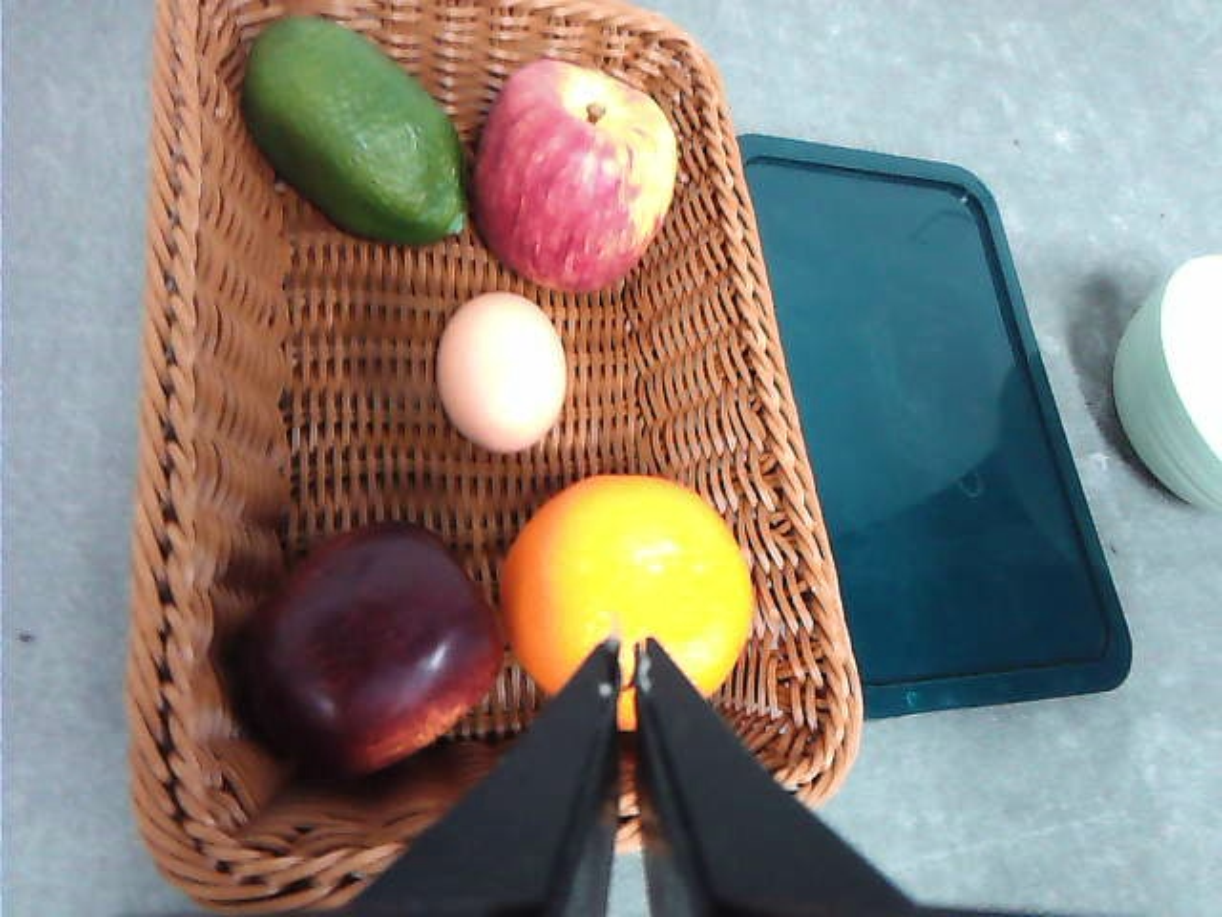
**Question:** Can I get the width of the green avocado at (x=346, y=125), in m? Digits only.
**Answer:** 0.05

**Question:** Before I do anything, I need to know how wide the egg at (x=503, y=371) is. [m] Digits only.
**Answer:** 0.04

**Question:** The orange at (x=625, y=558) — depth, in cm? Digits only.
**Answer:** 25

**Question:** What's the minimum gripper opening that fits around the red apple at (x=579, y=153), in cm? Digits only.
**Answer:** 7

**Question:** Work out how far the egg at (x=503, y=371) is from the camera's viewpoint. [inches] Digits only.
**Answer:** 11

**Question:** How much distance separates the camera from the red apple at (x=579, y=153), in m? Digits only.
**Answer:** 0.28

